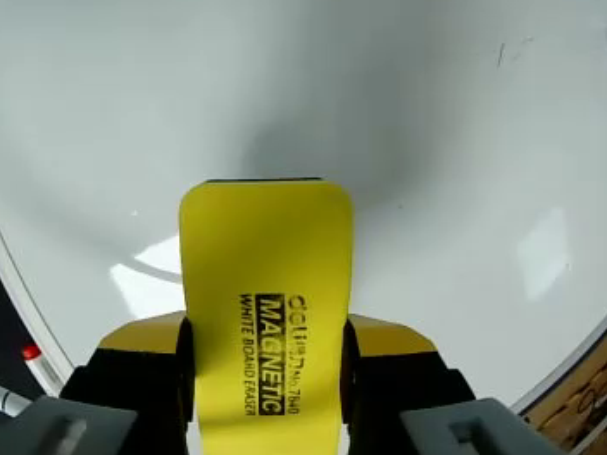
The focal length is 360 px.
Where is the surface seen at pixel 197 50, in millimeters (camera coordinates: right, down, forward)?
(-54, -90, 164)

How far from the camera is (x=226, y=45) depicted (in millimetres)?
166

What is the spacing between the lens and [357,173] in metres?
0.187

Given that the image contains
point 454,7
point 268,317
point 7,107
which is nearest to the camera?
point 268,317

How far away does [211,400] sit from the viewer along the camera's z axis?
0.324 ft

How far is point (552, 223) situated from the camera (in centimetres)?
21.4

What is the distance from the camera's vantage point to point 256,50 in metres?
0.169

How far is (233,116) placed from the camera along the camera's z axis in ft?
0.567

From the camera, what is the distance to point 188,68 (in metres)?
0.165

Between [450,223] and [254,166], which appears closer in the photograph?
[254,166]

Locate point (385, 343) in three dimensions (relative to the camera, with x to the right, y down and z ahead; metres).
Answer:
(0.022, 0.031, 0.091)

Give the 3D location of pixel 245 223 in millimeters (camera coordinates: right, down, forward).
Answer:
(-15, -1, 96)

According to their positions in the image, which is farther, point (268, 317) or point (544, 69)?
point (544, 69)

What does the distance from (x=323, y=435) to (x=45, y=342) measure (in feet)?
0.593

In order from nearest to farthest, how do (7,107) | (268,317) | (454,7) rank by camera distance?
(268,317)
(7,107)
(454,7)

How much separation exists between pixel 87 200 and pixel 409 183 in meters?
0.175

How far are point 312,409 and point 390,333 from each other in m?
0.034

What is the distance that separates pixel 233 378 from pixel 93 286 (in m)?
0.124

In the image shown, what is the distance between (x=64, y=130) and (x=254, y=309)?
0.149 m

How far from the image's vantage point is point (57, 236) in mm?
170

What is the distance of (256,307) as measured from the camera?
0.099 meters

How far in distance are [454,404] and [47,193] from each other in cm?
20.6

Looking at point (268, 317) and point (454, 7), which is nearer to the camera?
point (268, 317)
